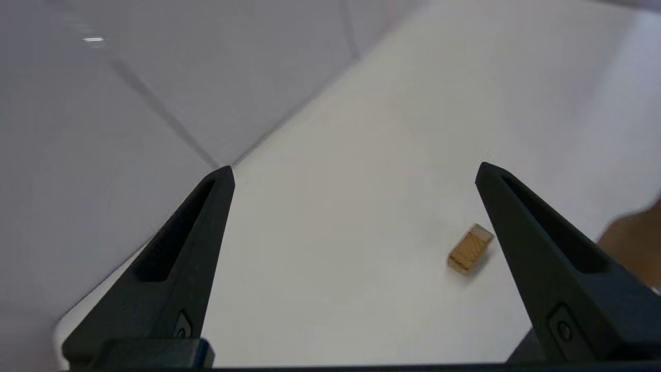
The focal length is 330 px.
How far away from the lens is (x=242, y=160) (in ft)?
2.239

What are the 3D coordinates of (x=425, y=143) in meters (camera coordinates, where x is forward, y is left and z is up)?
(0.598, -0.162, 0.084)

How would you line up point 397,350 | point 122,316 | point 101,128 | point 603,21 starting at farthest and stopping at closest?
point 603,21, point 101,128, point 397,350, point 122,316

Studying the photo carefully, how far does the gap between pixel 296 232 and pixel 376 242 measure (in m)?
0.140

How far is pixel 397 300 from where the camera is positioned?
47.6 centimetres

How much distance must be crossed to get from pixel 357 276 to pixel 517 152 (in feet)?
1.089

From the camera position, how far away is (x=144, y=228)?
631 mm

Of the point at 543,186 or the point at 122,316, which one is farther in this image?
the point at 543,186

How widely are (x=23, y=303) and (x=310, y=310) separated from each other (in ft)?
1.579

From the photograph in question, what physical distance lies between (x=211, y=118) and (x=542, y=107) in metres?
0.590

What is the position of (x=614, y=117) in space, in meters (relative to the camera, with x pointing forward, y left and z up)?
(0.539, -0.456, 0.120)

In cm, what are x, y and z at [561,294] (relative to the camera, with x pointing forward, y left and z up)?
(7.8, -5.3, -2.5)

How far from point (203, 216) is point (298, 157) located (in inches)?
22.19

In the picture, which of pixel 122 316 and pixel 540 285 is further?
pixel 540 285

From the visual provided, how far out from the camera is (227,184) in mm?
118

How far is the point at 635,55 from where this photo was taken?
589 millimetres

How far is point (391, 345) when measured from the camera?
17.70 inches

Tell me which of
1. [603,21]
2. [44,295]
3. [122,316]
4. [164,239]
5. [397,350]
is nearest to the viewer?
[122,316]

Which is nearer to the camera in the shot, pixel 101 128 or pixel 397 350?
pixel 397 350

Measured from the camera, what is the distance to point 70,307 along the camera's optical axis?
0.608 m

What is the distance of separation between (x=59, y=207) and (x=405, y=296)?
539 mm

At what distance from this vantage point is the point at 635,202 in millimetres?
468

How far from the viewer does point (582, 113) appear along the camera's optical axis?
1.821ft
